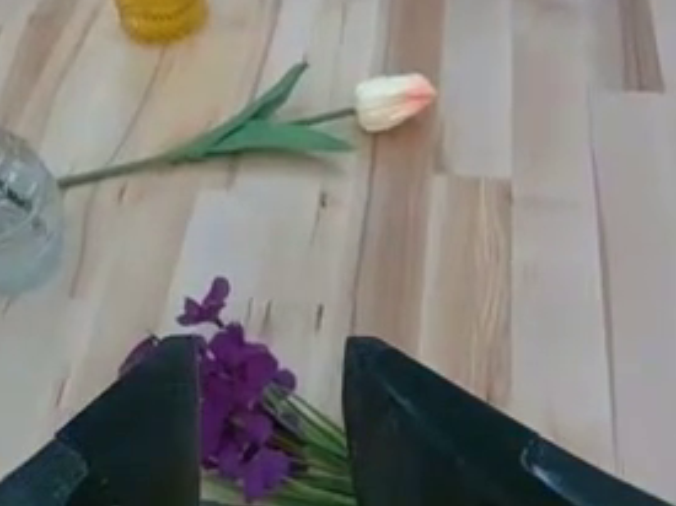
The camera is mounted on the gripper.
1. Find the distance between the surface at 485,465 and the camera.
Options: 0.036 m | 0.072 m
0.072 m
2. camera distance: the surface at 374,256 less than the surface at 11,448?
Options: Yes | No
No
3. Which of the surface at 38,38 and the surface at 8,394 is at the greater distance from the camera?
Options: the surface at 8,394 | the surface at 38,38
the surface at 38,38
